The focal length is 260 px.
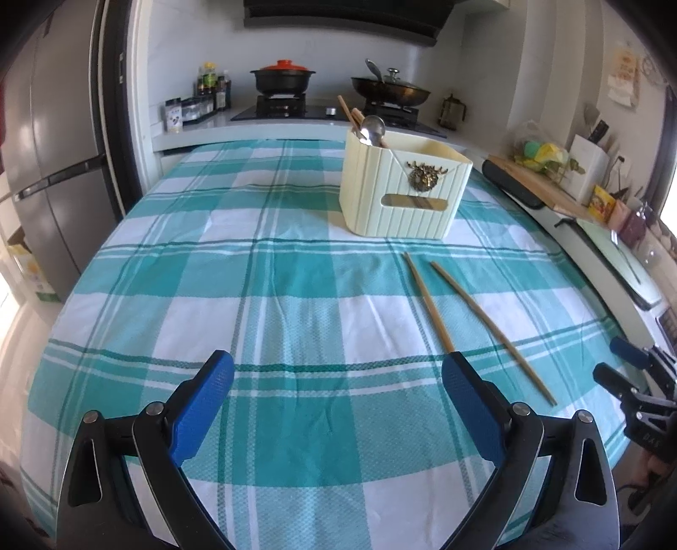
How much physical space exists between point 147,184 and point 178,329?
695 millimetres

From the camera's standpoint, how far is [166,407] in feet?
0.219

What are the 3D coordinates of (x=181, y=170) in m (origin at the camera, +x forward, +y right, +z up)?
(0.494, -0.361, 0.255)

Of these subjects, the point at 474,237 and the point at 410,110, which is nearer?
the point at 474,237

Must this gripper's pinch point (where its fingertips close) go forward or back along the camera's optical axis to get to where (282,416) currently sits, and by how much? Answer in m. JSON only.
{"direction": "forward", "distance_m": 0.040}

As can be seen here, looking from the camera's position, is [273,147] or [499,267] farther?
[273,147]

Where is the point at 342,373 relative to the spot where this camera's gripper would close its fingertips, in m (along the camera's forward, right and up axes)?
(0.073, 0.005, -0.041)

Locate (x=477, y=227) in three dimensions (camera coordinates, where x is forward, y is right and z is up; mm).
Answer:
(411, 252, 94)

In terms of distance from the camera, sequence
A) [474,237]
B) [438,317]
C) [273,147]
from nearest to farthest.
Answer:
1. [438,317]
2. [474,237]
3. [273,147]

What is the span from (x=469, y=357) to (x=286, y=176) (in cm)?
43.7

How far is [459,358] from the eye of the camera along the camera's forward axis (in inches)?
3.89

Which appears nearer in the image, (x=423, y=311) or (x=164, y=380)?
(x=164, y=380)

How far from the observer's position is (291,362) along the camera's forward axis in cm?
20.5

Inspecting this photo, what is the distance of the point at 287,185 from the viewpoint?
0.443 m

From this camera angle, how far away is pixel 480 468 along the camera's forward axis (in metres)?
0.142

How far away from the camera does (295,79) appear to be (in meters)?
0.730

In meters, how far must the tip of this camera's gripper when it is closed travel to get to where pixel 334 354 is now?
0.090

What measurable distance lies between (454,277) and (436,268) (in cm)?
2.7

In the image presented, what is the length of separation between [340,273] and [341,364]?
0.371 ft

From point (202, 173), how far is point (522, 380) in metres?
0.647

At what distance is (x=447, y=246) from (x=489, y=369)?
7.84 inches

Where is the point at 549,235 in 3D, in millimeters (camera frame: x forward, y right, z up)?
(442, 485, 101)

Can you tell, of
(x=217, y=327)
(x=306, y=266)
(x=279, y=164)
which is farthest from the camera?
(x=279, y=164)

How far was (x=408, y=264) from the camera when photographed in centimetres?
31.5

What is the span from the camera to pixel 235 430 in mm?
156

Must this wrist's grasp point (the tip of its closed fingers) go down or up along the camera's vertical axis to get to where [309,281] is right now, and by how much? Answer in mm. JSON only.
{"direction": "up", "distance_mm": 34}

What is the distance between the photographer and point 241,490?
123mm
